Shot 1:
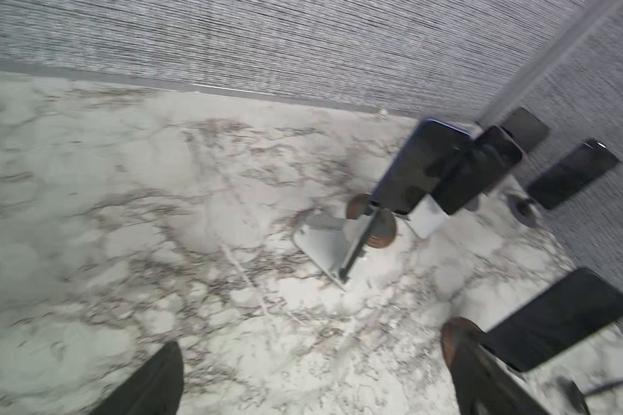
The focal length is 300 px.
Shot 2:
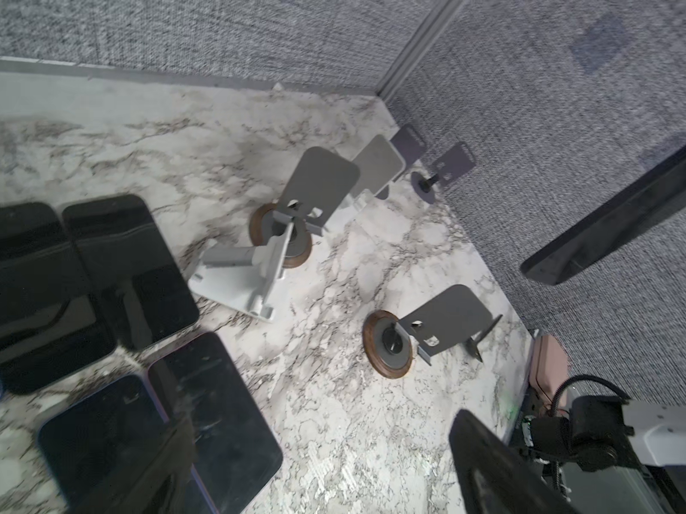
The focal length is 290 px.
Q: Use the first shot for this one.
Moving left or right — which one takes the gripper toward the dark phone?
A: Right.
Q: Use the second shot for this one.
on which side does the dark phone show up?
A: Left.
